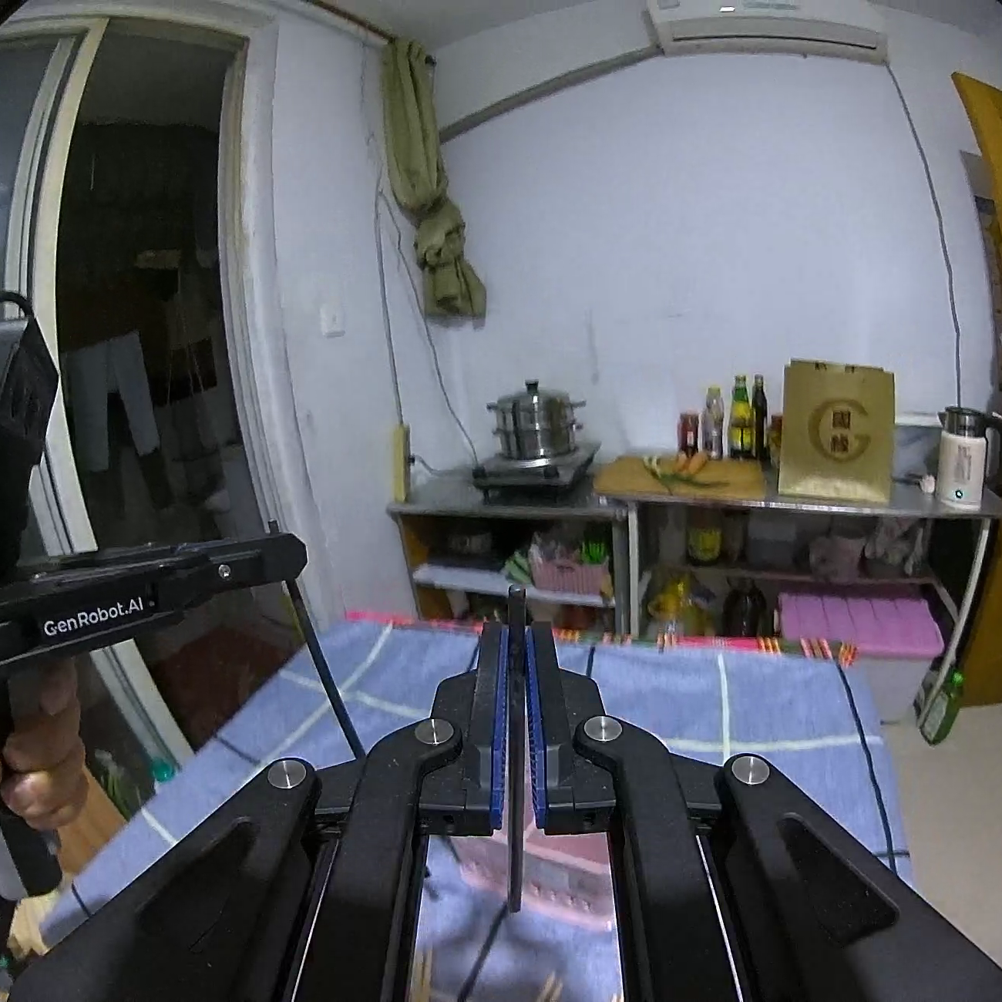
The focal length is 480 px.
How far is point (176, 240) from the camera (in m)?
2.043
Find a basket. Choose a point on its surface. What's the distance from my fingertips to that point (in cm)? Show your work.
Where the fingertips would meet: at (514, 648), depth ≈ 12.9 cm
Basket: at (554, 576), depth ≈ 132.2 cm
Forward = object depth - fingertip depth = 132.2 - 12.9 = 119.3 cm
Right of the fingertips ≈ 12.2 cm
Down from the fingertips ≈ 12.8 cm
Total distance = sqrt(forward^2 + right^2 + down^2) = sqrt(119.3^2 + 12.2^2 + 12.8^2) = 120.6 cm
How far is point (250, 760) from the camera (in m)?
0.451
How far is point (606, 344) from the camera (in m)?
1.490
